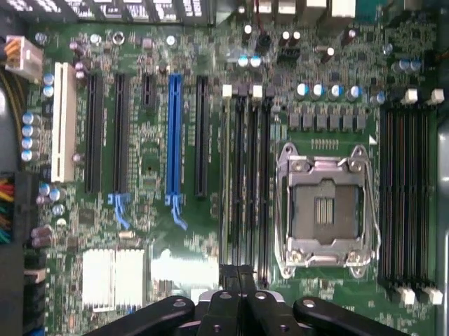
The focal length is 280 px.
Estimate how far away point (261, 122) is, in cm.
21.2
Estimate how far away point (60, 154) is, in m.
0.20
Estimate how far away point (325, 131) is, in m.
0.22
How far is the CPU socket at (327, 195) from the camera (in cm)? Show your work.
Physical span ≈ 8.3 cm
Endpoints: (327, 157), (327, 266)
Apparent span = 266 - 157 = 109 px
Distance = focal length * physical span / apparent span = 280 * 8.3 / 109 = 21.3 cm
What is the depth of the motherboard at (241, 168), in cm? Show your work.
Physical span ≈ 31.9 cm
Endpoints: (25, 168), (435, 168)
Apparent span = 435 - 25 = 410 px
Distance = focal length * physical span / apparent span = 280 * 31.9 / 410 = 21.8 cm
